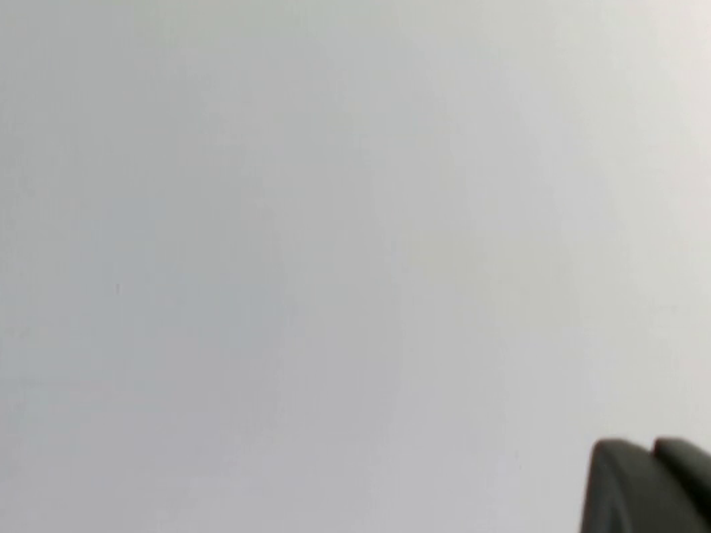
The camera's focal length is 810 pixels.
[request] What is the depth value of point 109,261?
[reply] 26.8 inches
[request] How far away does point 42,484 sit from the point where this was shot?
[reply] 27.1 inches
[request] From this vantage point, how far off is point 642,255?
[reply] 26.3 inches
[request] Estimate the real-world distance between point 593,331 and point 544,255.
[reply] 2.9 inches
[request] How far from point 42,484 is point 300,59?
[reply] 16.6 inches
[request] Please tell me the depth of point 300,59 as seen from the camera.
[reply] 26.4 inches
